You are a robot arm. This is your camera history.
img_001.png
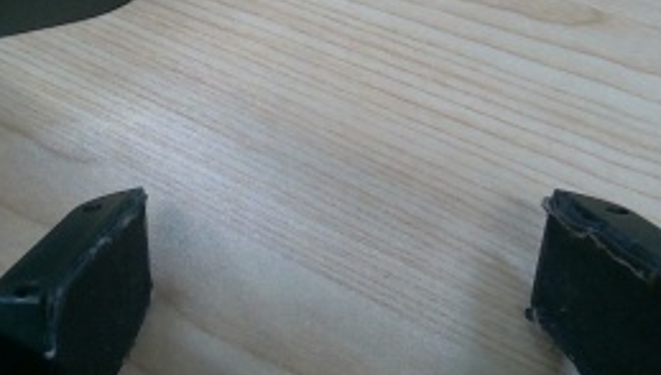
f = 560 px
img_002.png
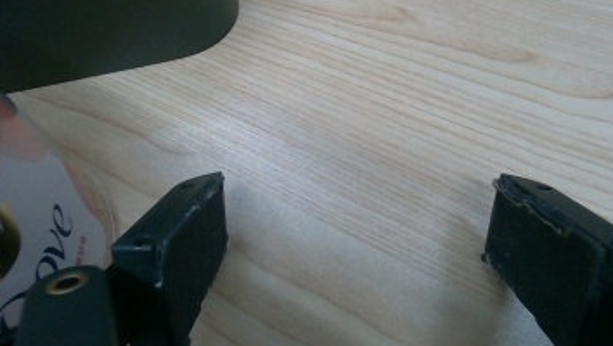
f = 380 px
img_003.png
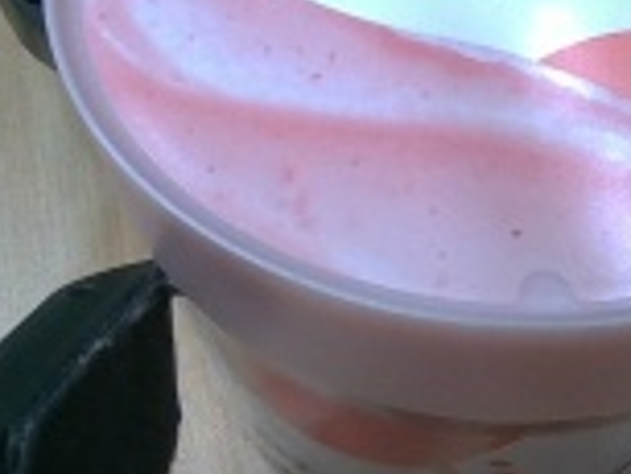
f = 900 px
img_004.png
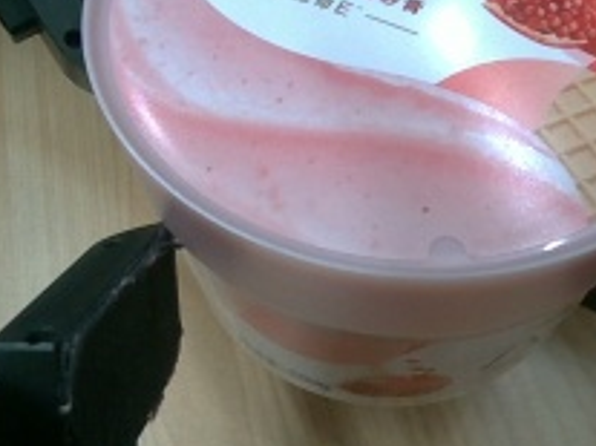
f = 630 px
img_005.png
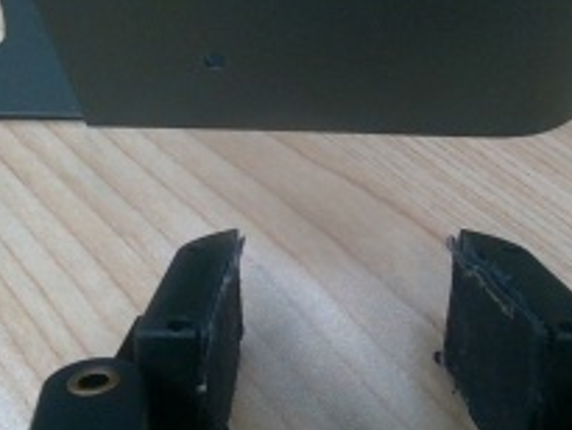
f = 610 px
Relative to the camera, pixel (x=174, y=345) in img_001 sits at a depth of 10 centimetres.
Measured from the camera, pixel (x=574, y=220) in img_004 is 7 centimetres away.
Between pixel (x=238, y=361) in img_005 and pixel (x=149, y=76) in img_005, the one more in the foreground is pixel (x=238, y=361) in img_005.
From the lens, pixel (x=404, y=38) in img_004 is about 8 centimetres away.
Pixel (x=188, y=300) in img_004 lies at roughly 19 centimetres from the camera.
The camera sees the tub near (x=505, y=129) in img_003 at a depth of 7 centimetres.
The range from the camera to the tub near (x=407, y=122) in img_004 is 7 centimetres.
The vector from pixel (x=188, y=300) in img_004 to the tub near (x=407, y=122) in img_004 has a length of 13 centimetres.
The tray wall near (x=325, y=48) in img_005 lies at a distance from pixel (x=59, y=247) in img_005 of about 7 centimetres.
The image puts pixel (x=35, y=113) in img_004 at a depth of 23 centimetres.
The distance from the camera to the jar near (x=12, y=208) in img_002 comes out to 7 centimetres.
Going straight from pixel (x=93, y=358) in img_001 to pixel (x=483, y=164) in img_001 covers 9 centimetres.
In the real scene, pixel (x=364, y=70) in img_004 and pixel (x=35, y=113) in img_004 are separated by 18 centimetres, point to point.
